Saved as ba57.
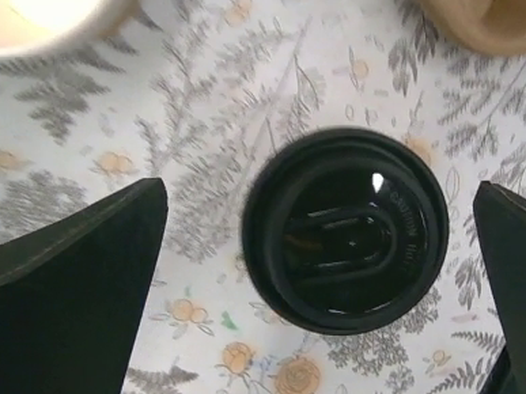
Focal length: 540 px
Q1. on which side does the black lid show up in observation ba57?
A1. Right.

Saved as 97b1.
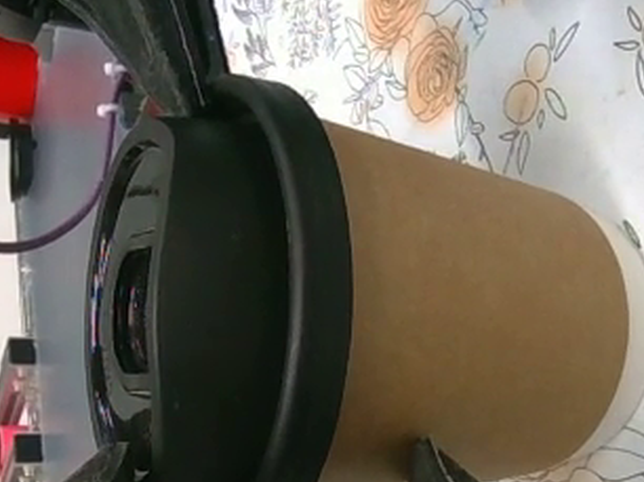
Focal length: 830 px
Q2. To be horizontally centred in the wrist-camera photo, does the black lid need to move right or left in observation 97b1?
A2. Right.

